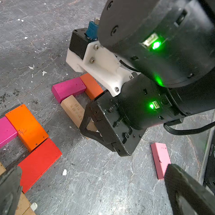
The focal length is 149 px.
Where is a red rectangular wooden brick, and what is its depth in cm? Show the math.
Location: (40, 163)
Endpoints: (27, 156), (44, 172)
Size in the image = √((44 - 27)² + (172 - 156)²) = 23 px
Real size ≈ 2.9 cm
Distance from the camera = focal length × real size / size in the image = 149 × 2.9 / 23 = 18.8 cm
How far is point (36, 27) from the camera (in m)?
0.335
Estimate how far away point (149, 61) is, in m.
0.088
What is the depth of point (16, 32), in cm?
30.1
